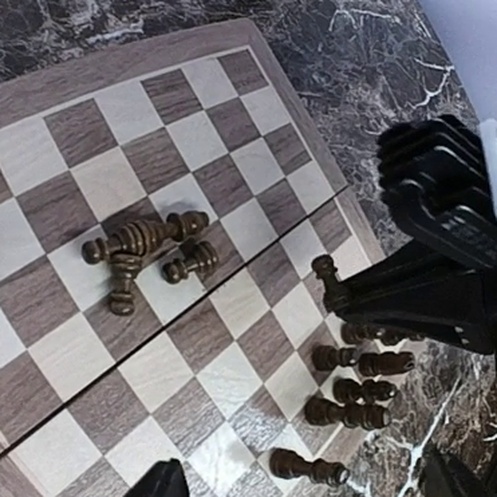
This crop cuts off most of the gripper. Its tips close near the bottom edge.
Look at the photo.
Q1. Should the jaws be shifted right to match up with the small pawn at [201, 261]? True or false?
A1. False

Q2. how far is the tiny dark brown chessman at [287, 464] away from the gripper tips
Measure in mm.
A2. 151

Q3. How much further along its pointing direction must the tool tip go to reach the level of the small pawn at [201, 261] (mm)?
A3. 140

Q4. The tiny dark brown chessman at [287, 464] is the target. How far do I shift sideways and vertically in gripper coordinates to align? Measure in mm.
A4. left 7, down 116

